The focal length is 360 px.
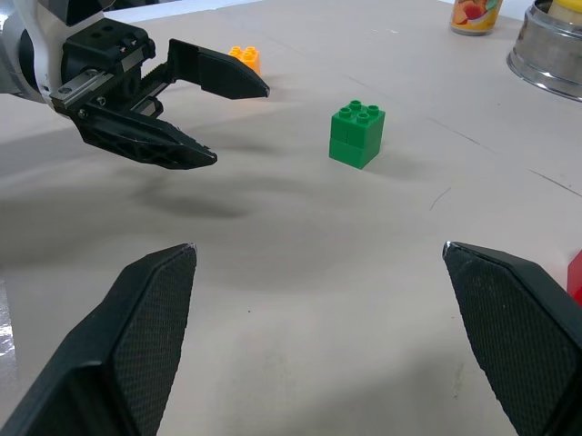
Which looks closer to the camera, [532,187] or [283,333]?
[283,333]

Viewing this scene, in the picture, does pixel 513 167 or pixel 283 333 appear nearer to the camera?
pixel 283 333

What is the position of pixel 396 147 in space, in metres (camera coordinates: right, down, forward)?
(0.096, -0.061, 0.313)

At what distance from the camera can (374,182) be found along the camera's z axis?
280 millimetres

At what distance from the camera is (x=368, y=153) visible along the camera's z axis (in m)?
0.29

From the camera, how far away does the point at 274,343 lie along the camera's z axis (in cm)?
18.2

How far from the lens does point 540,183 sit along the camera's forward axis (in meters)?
0.27

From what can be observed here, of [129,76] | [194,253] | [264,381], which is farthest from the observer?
[129,76]

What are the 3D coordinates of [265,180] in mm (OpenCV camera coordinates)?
(-16, -29, 282)

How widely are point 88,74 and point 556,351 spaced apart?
0.24 metres

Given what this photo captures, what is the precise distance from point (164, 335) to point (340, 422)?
109 millimetres

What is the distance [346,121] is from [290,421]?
0.20 m

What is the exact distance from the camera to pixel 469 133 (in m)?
0.33

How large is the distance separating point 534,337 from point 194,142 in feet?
0.58

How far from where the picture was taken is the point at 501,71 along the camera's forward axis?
440mm

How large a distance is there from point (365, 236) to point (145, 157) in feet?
0.47

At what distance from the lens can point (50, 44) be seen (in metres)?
0.19

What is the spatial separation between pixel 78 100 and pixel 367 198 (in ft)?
0.64

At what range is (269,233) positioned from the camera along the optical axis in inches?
9.42

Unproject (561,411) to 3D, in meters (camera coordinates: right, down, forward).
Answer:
(0.047, 0.033, 0.061)

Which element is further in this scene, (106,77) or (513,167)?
(513,167)

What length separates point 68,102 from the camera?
0.19 meters

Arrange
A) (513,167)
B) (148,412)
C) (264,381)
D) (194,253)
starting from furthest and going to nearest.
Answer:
(513,167), (264,381), (194,253), (148,412)
